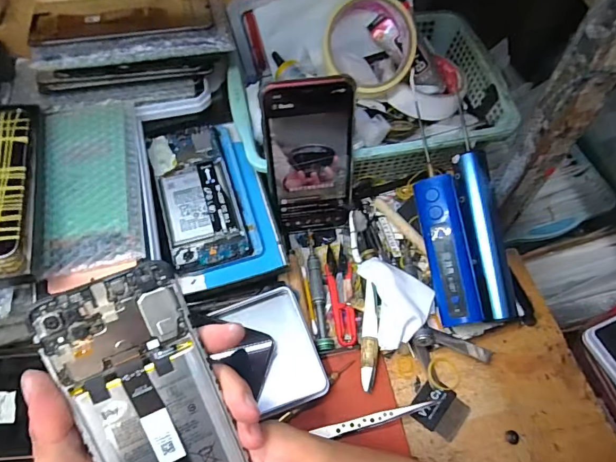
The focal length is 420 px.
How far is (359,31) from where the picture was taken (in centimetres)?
47.1

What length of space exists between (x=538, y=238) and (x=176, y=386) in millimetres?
498

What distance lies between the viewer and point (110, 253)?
33.3 cm

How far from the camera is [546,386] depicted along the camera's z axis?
35.0 cm

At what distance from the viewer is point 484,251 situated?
1.231ft

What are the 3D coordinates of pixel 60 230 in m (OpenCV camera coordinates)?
(-0.203, 0.001, 0.345)

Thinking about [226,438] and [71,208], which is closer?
[226,438]

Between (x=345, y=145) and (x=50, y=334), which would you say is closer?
(x=50, y=334)

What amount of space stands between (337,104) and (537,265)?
0.33 metres

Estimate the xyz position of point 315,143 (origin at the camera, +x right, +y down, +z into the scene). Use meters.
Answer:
(0.006, -0.073, 0.371)

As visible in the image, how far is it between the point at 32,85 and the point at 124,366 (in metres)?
0.34

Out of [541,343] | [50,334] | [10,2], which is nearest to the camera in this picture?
[50,334]

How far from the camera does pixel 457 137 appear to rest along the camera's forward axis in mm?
404

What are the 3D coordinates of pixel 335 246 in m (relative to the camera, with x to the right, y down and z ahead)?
(0.027, 0.018, 0.418)

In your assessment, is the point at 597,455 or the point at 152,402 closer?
the point at 152,402

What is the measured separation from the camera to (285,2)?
1.466 ft

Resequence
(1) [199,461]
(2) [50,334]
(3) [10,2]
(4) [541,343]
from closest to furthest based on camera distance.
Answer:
1. (2) [50,334]
2. (1) [199,461]
3. (4) [541,343]
4. (3) [10,2]

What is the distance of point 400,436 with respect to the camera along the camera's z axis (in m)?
0.33

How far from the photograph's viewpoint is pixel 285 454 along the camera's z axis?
0.24m

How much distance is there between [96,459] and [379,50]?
1.484 ft

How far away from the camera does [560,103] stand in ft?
0.98

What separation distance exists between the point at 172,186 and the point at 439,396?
30.6cm

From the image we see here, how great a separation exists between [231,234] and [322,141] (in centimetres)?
11.4
